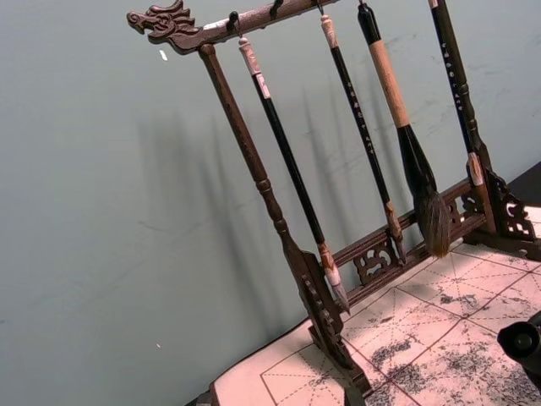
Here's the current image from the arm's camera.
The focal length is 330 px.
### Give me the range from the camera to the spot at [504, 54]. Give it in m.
0.460

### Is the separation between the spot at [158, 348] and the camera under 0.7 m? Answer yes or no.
Yes

